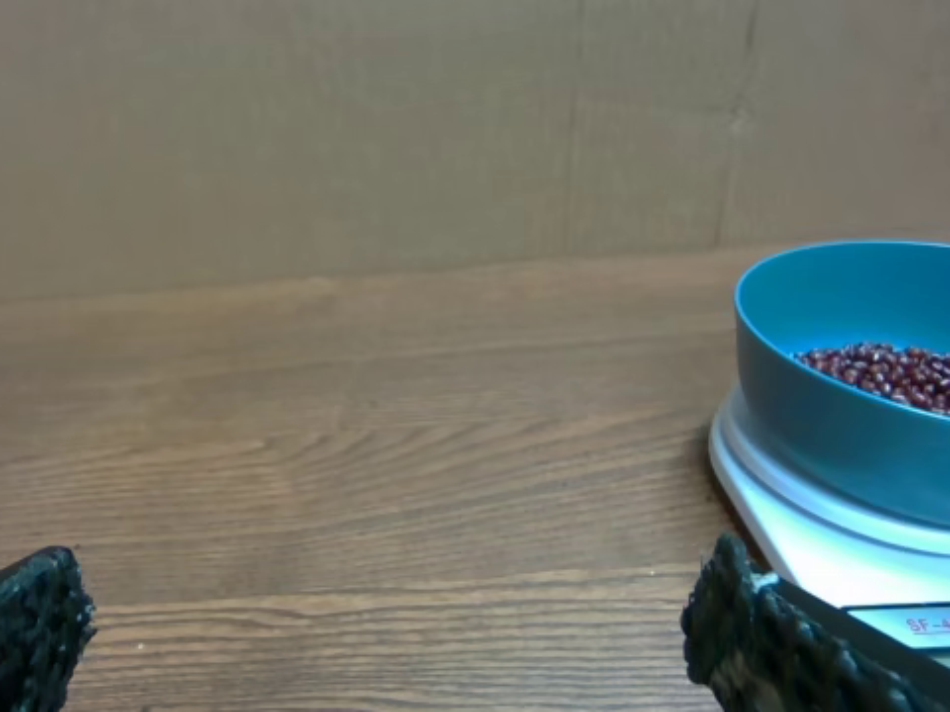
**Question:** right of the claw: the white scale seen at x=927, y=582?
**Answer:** yes

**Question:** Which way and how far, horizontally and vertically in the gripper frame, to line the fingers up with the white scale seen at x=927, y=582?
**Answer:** right 8.3 inches and down 4.7 inches

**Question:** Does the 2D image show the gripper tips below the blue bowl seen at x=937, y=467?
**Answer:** yes

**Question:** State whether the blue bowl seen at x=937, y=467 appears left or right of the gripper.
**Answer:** right

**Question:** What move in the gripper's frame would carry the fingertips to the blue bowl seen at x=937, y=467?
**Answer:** right 7.6 inches, down 2.5 inches and forward 4.6 inches

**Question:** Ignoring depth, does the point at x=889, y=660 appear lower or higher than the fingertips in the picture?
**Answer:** lower

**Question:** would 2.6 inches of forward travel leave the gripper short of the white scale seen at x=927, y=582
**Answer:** yes

